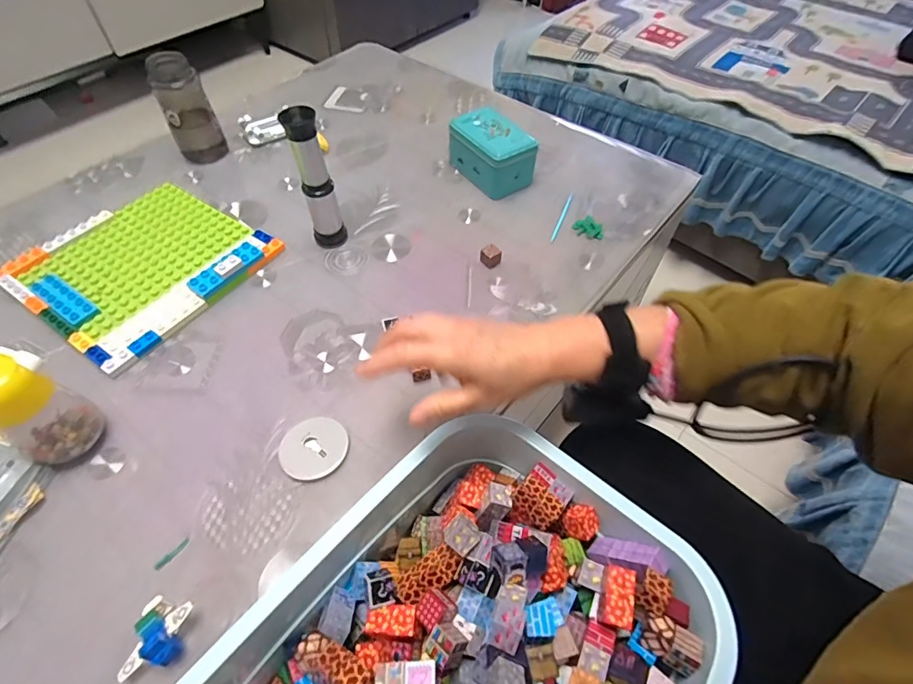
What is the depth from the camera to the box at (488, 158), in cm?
72.3
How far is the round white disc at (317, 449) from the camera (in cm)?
47.6
